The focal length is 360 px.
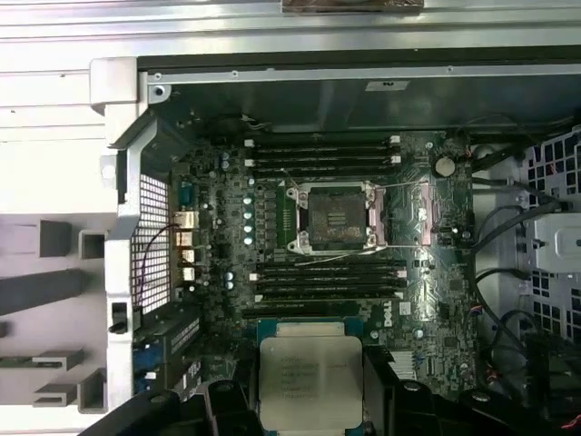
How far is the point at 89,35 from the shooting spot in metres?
0.406

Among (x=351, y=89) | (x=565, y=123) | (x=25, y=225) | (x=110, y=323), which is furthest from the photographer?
(x=25, y=225)

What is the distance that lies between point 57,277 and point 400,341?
354mm

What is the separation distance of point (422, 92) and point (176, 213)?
245 mm

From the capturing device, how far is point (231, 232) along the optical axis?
380 mm

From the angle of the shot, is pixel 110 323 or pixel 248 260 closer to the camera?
pixel 110 323

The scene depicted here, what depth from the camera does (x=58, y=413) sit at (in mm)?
387

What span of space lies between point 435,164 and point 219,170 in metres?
0.228

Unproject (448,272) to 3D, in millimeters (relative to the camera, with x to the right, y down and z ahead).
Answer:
(166, 52, 374)

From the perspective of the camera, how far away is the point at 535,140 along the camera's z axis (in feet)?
1.198

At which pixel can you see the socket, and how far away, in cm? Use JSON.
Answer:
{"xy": [330, 216], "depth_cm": 37.6}

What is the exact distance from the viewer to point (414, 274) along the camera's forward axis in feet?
1.229

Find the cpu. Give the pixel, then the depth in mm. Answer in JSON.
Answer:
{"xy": [311, 381], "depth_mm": 145}

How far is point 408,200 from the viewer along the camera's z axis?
377 mm

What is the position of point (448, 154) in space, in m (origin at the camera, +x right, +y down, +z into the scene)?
(0.168, -0.071, 0.378)

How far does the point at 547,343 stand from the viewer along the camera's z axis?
30.4 cm

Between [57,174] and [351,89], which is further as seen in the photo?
[57,174]

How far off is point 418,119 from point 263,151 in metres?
0.158

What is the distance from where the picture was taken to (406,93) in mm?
283
